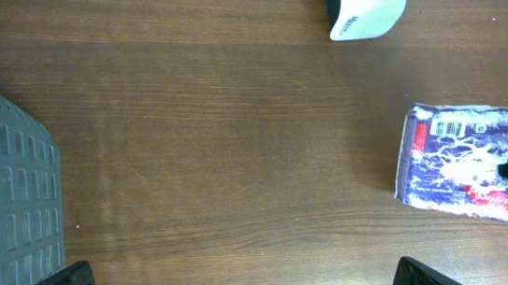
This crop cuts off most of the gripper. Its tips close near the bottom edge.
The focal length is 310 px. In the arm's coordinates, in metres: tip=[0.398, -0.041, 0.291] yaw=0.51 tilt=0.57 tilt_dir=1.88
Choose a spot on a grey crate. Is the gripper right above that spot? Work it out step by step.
Grey crate: pixel (6, 251)
Where the gripper would land: (216, 219)
Gap right in the picture ≈ -0.164 m
Gap up in the picture ≈ -0.016 m
Picture right, in the arm's axes = (cos(yaw), sin(yaw)) = (cos(0.51), sin(0.51)) = (0.873, 0.488)
Picture up, in the arm's axes = (-sin(yaw), cos(yaw)) = (-0.488, 0.873)
Move = gap right × picture right + gap up × picture up = -0.164 × (0.873, 0.488) + (-0.016) × (-0.488, 0.873) = (-0.135, -0.094) m
New position = tip + move = (0.398, -0.041) + (-0.135, -0.094) = (0.263, -0.135) m
Distance to move = √((-0.135)² + (-0.094)²) = 0.165 m
Lined up (within 0.02 m)? 0.165 ≥ 0.02, so no
